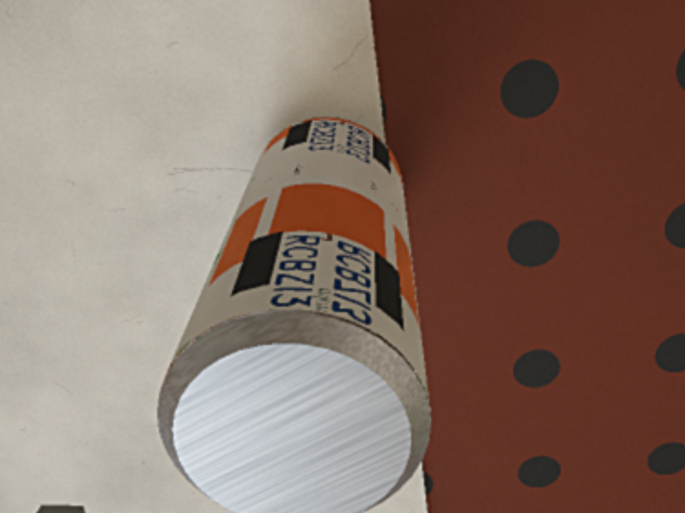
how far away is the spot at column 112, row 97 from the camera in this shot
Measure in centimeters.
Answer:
around 23.8 centimeters
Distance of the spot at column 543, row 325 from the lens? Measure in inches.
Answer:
around 10.9 inches
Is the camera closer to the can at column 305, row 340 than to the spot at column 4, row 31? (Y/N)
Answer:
Y
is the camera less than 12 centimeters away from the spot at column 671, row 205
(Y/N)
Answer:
N
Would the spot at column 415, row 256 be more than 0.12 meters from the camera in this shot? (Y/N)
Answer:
Y
